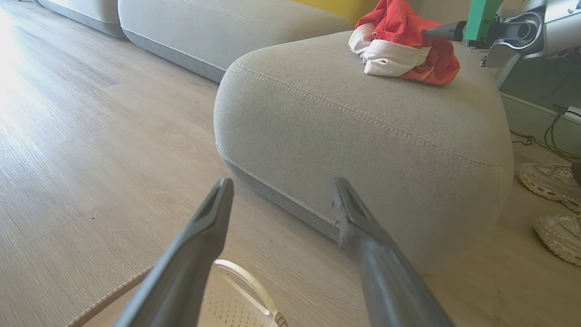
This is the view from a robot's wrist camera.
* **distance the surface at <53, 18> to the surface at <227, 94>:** 205 cm
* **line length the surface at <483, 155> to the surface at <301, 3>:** 122 cm
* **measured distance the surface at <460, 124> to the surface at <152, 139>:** 82 cm
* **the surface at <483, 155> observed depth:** 35 cm
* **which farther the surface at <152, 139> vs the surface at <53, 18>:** the surface at <53, 18>
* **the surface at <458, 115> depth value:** 39 cm
